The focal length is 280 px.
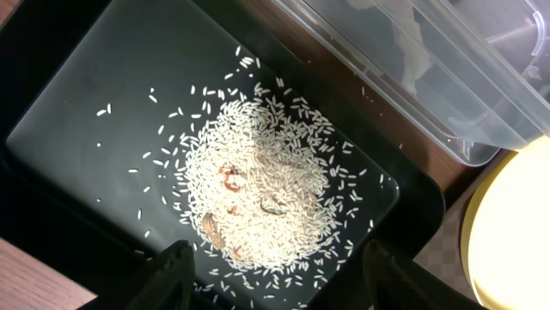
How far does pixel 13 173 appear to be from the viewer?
0.188 m

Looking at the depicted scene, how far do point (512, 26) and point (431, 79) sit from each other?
89 mm

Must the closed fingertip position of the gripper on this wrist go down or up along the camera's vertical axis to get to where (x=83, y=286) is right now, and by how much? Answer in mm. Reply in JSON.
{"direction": "down", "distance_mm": 44}

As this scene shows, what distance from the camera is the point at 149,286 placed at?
66 millimetres

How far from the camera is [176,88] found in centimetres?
19.1

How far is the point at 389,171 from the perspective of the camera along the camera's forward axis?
0.708ft

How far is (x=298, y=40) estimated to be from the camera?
0.196 m

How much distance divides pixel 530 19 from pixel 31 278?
41.9 cm

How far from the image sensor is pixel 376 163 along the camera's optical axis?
0.214 meters

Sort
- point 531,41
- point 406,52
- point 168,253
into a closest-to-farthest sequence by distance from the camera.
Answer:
point 168,253, point 406,52, point 531,41

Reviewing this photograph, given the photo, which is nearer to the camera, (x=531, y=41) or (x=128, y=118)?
(x=128, y=118)

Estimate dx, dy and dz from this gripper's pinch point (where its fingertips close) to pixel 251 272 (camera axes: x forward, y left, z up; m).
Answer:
(0.122, 0.019, -0.058)

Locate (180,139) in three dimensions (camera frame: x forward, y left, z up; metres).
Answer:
(0.196, 0.068, 0.011)

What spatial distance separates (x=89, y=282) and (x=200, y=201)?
80 mm

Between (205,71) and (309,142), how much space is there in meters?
0.089

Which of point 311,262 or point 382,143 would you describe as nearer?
point 382,143

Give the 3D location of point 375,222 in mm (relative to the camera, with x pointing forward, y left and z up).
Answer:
(223, -78, -54)

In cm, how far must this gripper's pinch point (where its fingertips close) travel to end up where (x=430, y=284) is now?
4.9

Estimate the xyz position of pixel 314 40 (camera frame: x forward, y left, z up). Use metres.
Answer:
(0.197, -0.026, 0.081)

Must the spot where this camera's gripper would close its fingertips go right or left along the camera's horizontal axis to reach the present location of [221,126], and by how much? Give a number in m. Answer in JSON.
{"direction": "left", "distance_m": 0.039}

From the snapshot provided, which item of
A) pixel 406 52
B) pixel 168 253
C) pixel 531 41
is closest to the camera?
pixel 168 253

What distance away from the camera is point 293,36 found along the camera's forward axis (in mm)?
195

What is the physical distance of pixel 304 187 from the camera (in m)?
0.209

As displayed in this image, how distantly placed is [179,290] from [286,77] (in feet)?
0.494

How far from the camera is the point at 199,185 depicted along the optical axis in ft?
0.660

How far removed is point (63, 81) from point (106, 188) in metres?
0.076

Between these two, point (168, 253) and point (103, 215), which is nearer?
point (168, 253)
